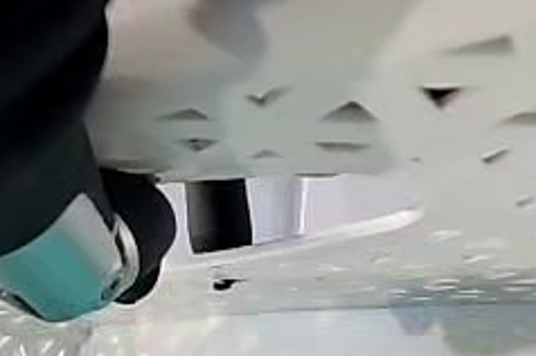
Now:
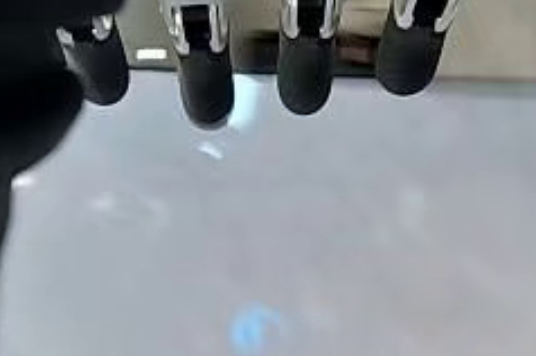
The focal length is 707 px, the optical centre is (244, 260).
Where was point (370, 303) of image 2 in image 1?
hidden
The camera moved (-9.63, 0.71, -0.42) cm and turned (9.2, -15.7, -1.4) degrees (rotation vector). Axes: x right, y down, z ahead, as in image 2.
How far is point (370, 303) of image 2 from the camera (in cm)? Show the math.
In image 1: hidden, so can't triangulate
Depth: about 59.5 cm
